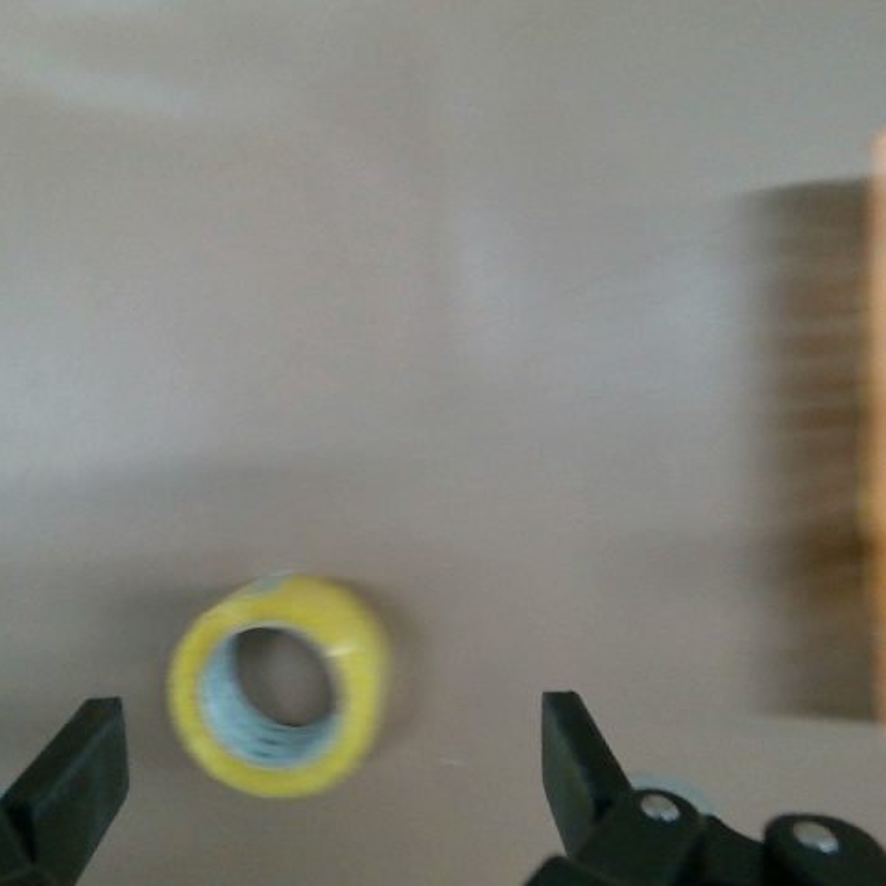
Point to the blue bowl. This image doesn't seem to have a blue bowl in it.
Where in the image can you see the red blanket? I can't answer that: there isn't a red blanket in the photo.
Locate the tape and estimate the distance from the camera (cm). (283, 685), 42.3 cm
